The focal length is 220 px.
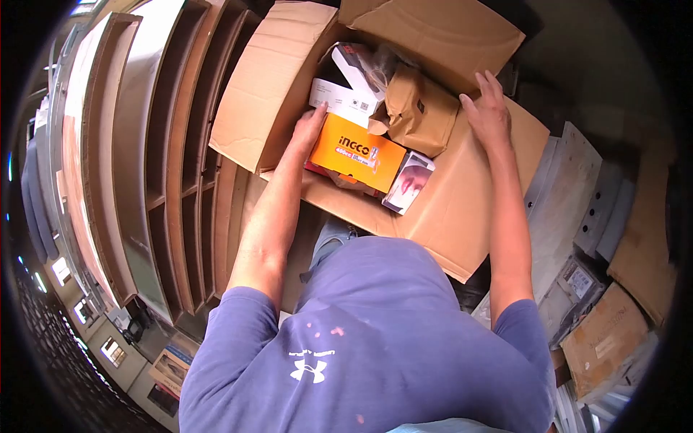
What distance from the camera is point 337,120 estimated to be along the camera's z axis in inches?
18.45

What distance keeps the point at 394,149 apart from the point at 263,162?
1.045ft

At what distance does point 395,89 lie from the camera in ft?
1.558

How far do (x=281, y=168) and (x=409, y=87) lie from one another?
0.372 meters

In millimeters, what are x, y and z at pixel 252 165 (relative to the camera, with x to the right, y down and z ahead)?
(-217, -116, 474)

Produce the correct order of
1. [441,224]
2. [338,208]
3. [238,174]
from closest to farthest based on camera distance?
[441,224] → [338,208] → [238,174]

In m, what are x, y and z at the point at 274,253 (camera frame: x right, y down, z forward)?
(-0.111, 0.058, 0.327)

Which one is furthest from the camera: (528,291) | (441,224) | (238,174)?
(238,174)

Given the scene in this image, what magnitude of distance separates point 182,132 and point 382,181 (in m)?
0.554

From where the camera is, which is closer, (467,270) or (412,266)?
(412,266)

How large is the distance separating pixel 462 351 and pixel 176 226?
781mm

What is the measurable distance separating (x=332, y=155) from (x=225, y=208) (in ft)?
1.686

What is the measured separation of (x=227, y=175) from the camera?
0.708 m

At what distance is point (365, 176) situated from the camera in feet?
1.749

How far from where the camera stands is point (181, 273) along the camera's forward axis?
0.655 m

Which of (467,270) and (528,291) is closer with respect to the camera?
(528,291)

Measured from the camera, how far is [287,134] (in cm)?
50.5

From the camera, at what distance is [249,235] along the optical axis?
12.65 inches

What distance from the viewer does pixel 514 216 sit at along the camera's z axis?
30.2cm

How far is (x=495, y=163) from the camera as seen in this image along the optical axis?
31.5 centimetres

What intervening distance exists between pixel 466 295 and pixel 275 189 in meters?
1.089

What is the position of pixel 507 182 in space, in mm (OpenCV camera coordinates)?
(278, -56, 304)

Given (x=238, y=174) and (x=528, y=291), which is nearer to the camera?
(x=528, y=291)
